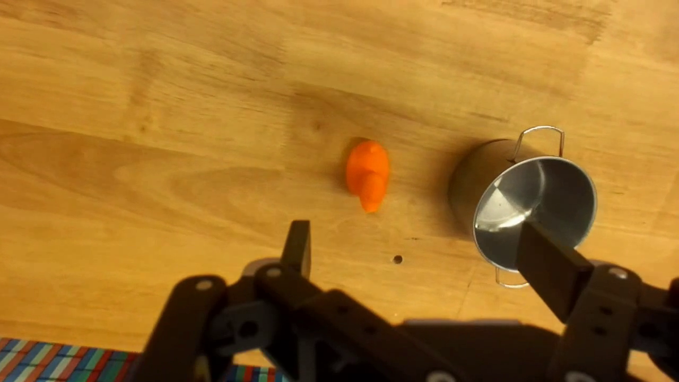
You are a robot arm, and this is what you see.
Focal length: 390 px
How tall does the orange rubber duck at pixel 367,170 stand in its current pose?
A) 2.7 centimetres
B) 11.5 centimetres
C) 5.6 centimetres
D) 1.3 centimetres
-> A)
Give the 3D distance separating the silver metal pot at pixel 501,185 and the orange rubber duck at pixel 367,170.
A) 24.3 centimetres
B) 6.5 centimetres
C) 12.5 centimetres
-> C)
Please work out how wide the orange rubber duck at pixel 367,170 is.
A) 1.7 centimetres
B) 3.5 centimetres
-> B)
